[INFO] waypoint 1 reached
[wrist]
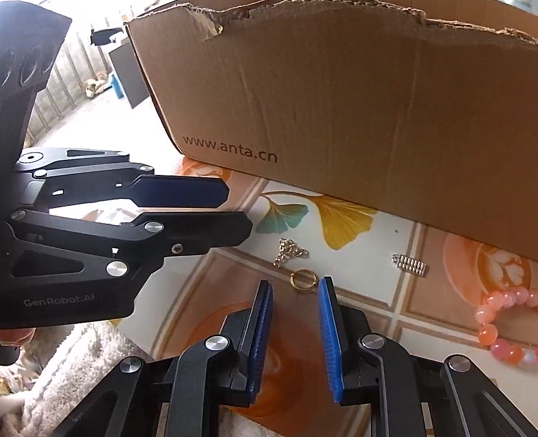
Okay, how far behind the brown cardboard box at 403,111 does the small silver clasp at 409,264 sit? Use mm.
29
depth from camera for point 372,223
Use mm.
145
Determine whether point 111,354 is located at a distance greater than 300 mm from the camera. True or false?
false
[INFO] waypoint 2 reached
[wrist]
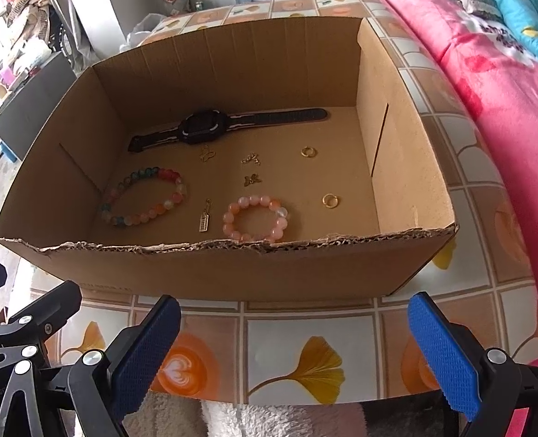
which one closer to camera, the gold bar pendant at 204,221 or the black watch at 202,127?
gold bar pendant
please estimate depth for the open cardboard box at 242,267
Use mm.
127
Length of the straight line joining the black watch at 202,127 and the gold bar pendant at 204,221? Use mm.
104
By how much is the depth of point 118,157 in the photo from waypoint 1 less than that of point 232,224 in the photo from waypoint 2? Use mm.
79
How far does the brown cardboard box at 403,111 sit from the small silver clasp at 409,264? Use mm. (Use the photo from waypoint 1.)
73
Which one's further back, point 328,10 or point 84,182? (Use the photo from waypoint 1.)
point 84,182
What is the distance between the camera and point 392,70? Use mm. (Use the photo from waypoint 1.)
85
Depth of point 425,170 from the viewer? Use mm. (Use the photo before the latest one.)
112
